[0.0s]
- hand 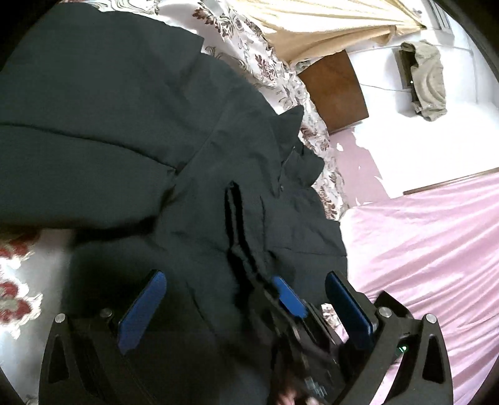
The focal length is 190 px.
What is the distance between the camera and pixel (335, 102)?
1304 millimeters.
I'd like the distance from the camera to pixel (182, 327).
108 millimeters.
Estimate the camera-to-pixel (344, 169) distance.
1373 millimeters.
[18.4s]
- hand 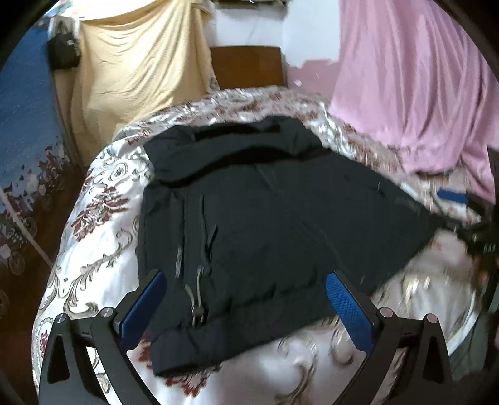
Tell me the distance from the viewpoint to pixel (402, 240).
212 millimeters.
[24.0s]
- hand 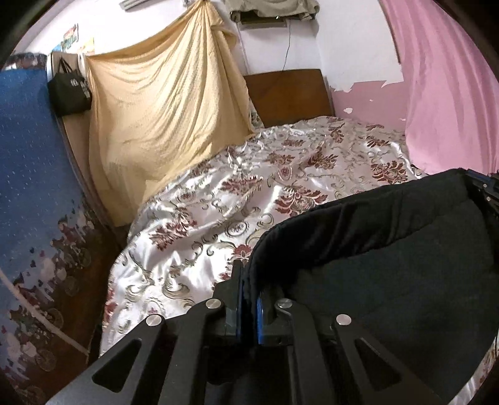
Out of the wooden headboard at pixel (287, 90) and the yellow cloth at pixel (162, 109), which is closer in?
The yellow cloth.
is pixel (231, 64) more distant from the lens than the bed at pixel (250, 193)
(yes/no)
Yes.
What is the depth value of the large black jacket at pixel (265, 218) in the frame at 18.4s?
265 millimeters.
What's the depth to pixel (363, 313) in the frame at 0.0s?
65 millimeters.
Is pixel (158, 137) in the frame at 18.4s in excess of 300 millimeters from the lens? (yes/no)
Yes.
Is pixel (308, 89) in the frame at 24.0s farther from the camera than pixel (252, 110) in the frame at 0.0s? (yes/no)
Yes.
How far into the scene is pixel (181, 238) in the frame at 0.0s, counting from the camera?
122 millimeters.
